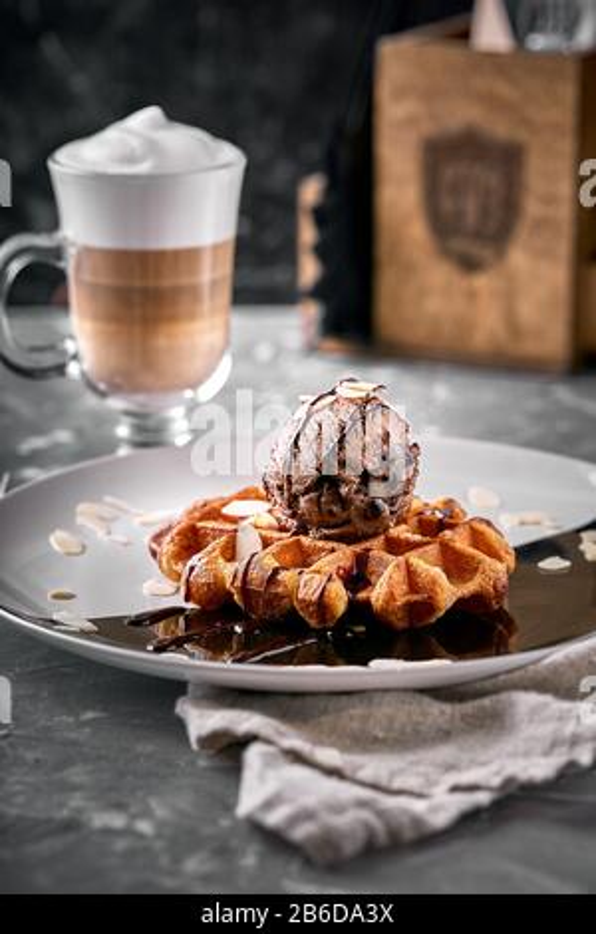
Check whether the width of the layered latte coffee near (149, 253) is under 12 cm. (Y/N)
Y

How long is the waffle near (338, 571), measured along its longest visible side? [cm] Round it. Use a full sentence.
Judging from the image, the waffle near (338, 571) is about 12 cm long.

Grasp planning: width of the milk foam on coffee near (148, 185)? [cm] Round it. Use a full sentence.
The real-world width of the milk foam on coffee near (148, 185) is close to 8 cm.

